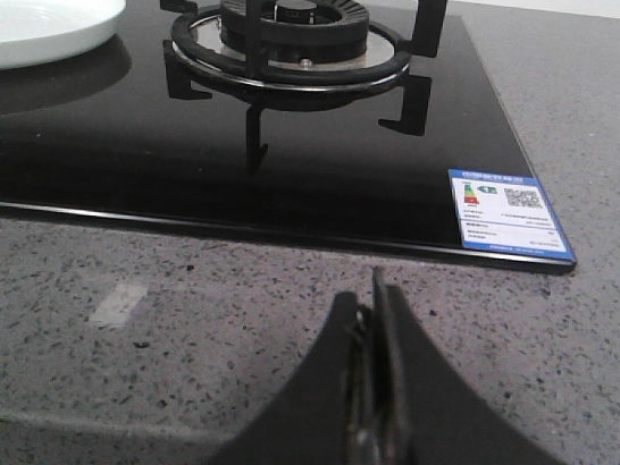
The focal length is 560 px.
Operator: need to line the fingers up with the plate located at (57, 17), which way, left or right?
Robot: Left
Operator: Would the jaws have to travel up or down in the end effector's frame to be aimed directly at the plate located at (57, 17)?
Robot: Up
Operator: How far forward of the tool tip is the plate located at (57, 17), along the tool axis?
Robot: About 33.0 centimetres
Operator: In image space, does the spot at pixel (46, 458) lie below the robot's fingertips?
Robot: Yes
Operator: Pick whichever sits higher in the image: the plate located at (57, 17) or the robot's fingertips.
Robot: The plate located at (57, 17)
